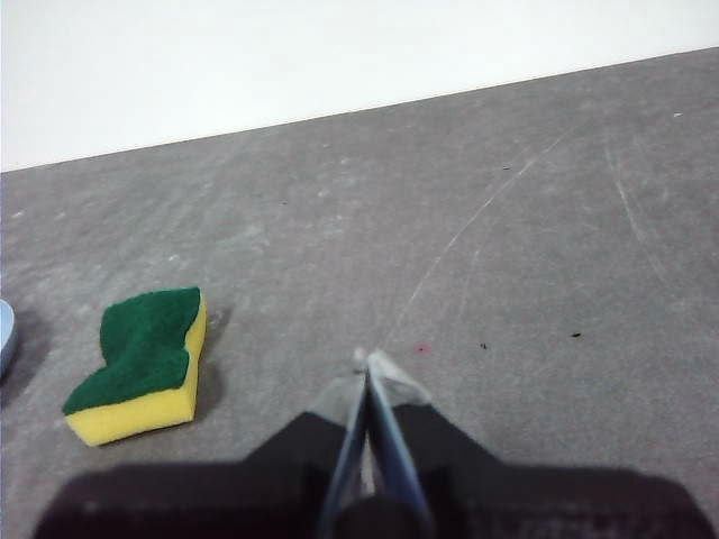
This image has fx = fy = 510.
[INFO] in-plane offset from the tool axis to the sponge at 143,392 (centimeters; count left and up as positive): (+12, -9)
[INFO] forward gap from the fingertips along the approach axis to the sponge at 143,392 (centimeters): 12
